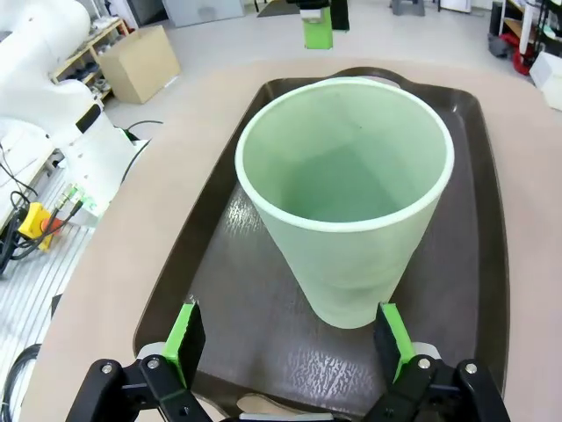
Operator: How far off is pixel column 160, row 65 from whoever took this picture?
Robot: roughly 2.311 m
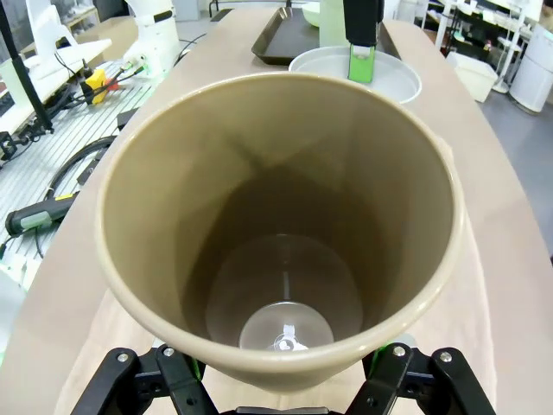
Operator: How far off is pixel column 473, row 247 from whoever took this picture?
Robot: roughly 0.266 m
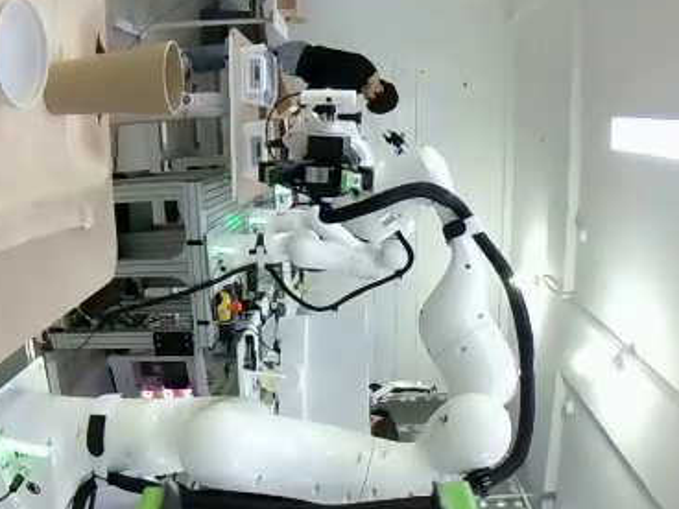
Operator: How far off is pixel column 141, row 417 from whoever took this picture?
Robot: roughly 0.861 m
